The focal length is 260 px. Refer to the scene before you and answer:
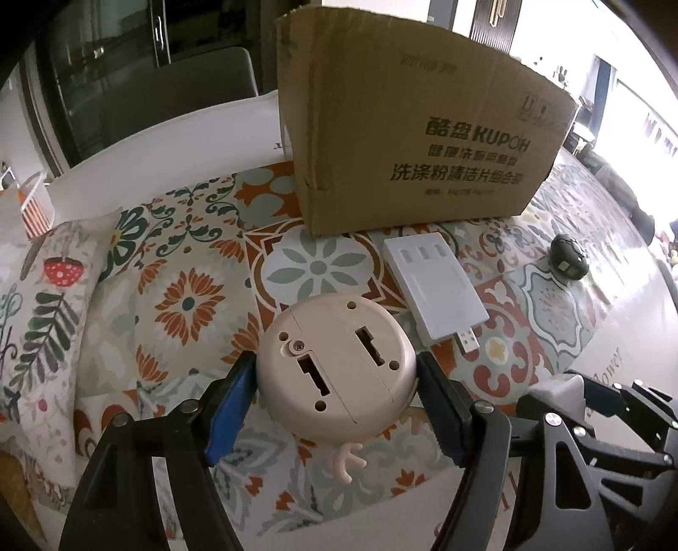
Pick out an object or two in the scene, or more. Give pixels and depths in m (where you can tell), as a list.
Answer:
- white flat USB hub [432,286]: 0.154 m
- dark chair [169,98]: 0.343 m
- leaf-print cushion [38,318]
- dark mouse [568,256]
- cardboard box [406,126]: 0.119 m

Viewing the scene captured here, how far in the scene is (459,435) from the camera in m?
0.065

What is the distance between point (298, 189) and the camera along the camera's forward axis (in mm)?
181

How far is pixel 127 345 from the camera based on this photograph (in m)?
0.133

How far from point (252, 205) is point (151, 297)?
0.112 metres

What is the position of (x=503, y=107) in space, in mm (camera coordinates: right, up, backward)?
(107, 116, -110)

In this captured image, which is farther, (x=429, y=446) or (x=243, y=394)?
(x=429, y=446)

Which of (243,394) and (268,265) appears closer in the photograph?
(243,394)

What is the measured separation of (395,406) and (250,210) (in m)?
0.184

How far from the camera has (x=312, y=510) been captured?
3.82 inches

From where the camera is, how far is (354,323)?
0.110 metres

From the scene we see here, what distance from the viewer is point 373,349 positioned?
0.350 ft

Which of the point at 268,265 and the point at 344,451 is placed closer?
the point at 344,451

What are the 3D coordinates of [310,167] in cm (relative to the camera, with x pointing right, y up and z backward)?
(-1.4, 6.6, -13.1)

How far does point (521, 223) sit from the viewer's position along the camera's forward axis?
228 mm

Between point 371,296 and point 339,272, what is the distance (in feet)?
0.090

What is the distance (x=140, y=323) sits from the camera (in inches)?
5.63

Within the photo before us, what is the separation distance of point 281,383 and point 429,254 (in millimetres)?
126
